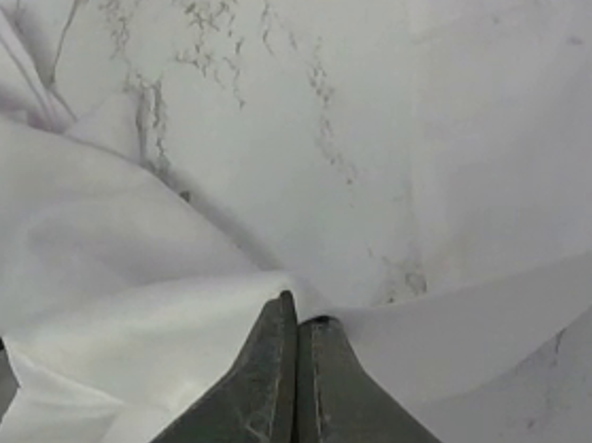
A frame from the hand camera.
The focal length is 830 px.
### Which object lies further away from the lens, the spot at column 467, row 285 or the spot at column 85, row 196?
spot at column 85, row 196

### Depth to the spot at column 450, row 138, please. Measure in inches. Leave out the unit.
16.1

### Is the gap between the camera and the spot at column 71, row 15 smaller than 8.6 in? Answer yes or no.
no

